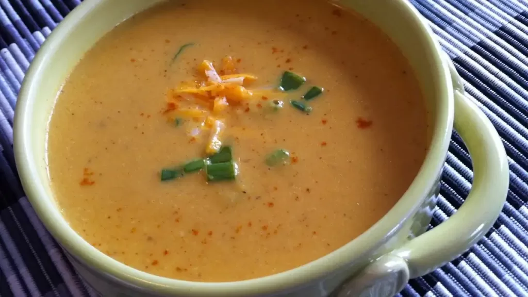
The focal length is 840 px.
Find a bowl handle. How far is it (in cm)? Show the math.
Location: (461, 221)
Edge pixels: (391, 295), (497, 132)
Span in the image = √((497 - 391)² + (295 - 132)²) = 194 px
Actual span ≈ 5.1 cm
Depth = focal length · actual span / span in the image = 840 · 5.1 / 194 = 22.1 cm
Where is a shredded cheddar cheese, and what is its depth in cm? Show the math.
Location: (213, 99)
Edge pixels: (170, 121), (256, 77)
Span in the image = √((256 - 170)² + (121 - 77)²) = 97 px
Actual span ≈ 3.1 cm
Depth = focal length · actual span / span in the image = 840 · 3.1 / 97 = 26.8 cm
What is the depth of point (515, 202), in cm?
27.8
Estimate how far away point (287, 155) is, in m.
0.253
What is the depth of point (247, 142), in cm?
25.9
